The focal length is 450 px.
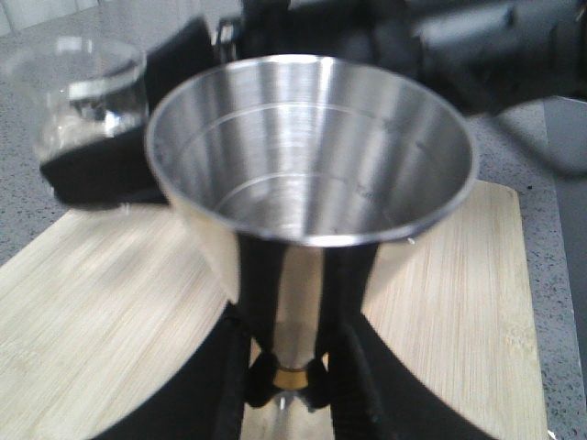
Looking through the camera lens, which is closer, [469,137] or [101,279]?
[469,137]

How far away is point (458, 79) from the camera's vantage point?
171mm

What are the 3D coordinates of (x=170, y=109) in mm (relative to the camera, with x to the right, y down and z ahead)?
(-25, -19, 93)

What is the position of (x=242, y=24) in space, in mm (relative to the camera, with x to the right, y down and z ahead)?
(-20, -70, 179)

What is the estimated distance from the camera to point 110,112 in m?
0.175

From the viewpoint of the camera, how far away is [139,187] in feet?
0.564

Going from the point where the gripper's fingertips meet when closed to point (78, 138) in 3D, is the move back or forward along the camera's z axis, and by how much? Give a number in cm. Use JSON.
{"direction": "forward", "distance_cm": 5.3}

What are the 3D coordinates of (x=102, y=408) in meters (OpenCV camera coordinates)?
(-0.080, 0.086, 0.190)

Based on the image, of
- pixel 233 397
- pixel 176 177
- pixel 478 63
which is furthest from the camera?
pixel 478 63

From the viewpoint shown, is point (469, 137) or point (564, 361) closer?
point (469, 137)

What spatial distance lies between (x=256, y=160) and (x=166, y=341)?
13.5 cm

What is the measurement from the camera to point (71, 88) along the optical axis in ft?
0.537

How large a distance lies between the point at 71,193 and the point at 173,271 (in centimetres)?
9.3

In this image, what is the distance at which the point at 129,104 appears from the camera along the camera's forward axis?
0.186 meters

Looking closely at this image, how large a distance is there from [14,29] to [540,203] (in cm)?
62.9

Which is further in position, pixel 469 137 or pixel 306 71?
pixel 306 71

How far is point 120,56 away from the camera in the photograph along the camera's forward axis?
192 millimetres

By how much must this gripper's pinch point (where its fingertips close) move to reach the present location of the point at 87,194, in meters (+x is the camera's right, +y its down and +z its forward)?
(-0.077, -0.036, 0.055)

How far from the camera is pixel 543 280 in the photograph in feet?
0.976

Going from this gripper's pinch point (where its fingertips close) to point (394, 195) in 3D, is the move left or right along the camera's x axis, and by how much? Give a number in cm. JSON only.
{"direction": "right", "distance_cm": 2.6}

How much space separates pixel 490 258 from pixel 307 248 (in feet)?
0.809

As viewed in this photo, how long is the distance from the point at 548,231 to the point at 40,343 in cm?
33.5

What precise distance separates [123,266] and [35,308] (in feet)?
0.150

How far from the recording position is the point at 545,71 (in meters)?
0.178

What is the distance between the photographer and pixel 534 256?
31.6cm

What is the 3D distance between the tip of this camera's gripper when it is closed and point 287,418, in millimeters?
87

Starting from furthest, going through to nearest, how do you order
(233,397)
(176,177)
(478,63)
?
(478,63) > (176,177) > (233,397)
